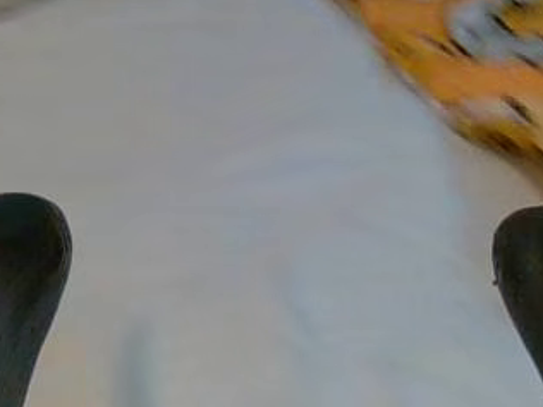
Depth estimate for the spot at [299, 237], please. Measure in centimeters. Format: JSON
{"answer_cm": 44.8}
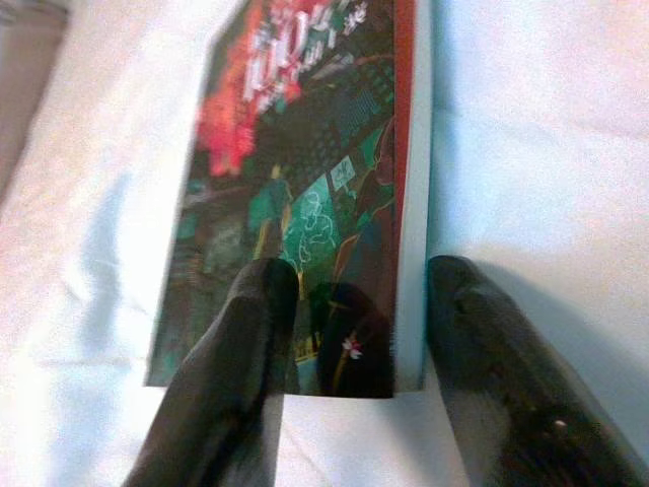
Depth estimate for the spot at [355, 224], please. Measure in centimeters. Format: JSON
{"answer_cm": 10.8}
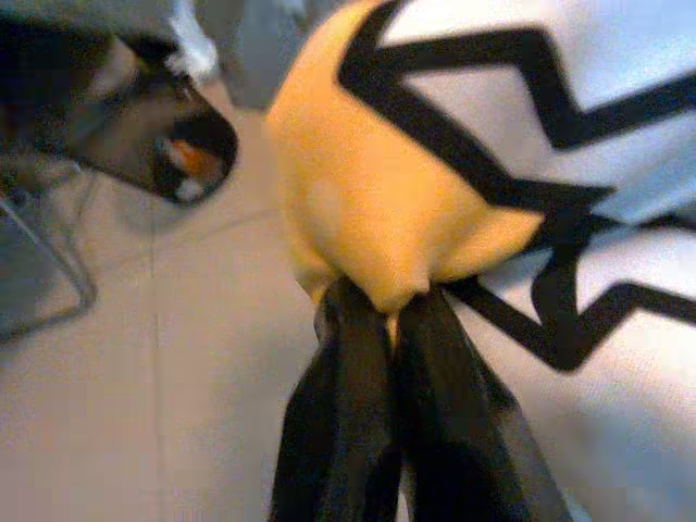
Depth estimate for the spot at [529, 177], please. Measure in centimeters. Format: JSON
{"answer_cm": 7.3}
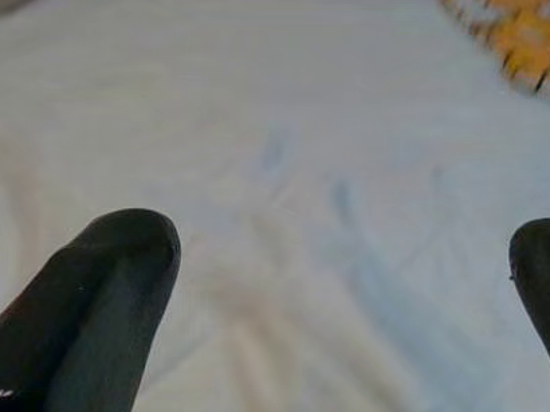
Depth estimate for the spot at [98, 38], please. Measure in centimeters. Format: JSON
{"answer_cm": 84.3}
